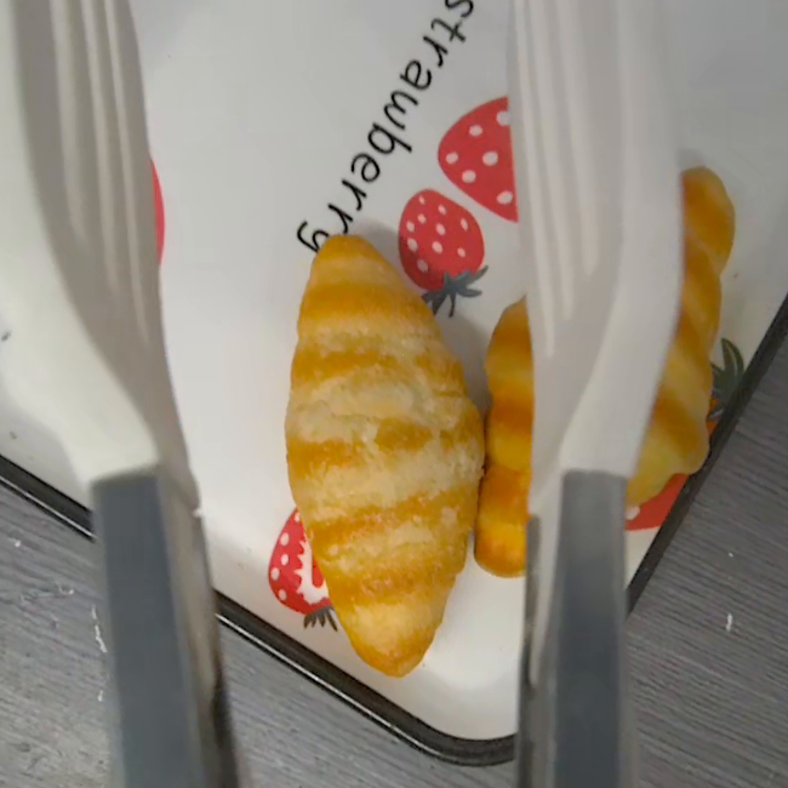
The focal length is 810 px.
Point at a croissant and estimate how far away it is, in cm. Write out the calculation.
Position in the image: (386, 449)
Opposite edges: (286, 445), (480, 469)
Size in the image = √((480 - 286)² + (469 - 445)²) = 195 px
Real size ≈ 6.4 cm
Distance = focal length · real size / size in the image = 810 · 6.4 / 195 = 26.6 cm
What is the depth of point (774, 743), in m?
0.318
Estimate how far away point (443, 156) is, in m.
0.303
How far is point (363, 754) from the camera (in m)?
0.308
